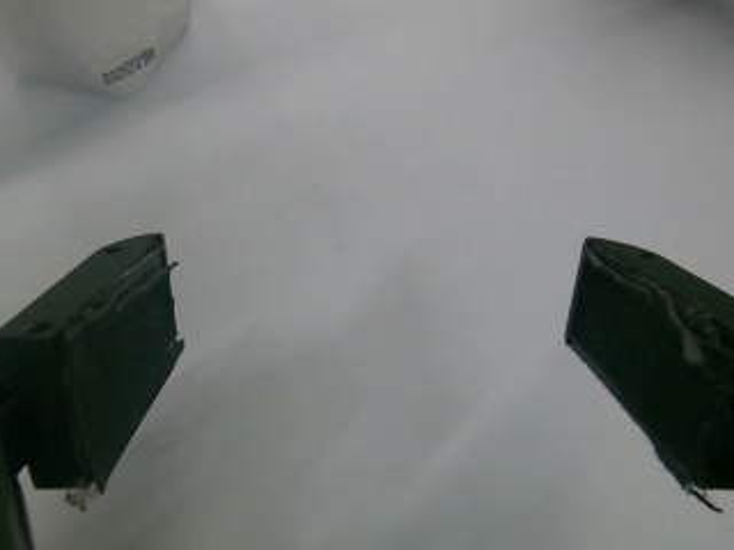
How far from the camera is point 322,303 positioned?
142 mm

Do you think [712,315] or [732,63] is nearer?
[712,315]

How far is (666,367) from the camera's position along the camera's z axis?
8.0 centimetres

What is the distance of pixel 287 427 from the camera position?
0.399 ft

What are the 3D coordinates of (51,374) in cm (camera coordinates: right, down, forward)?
(-4.1, 1.3, 6.1)

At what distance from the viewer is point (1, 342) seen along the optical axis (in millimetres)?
60

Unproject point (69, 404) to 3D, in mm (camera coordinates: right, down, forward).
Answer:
(-39, 17, 63)

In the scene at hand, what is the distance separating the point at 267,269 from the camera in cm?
14.3

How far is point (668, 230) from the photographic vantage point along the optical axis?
0.660ft

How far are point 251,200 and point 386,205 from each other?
0.045 metres

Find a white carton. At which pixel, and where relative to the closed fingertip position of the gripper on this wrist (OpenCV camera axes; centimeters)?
(88, 40), offset (-8.0, -6.4, 3.3)

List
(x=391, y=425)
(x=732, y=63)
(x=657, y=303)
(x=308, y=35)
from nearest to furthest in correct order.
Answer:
(x=657, y=303), (x=391, y=425), (x=308, y=35), (x=732, y=63)

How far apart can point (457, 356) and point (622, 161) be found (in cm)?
13.0

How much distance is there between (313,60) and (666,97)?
0.179m

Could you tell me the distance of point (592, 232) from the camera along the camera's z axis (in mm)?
188

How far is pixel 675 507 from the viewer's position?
0.140 m

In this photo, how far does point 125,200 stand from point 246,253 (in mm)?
39

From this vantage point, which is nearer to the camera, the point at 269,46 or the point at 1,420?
the point at 1,420
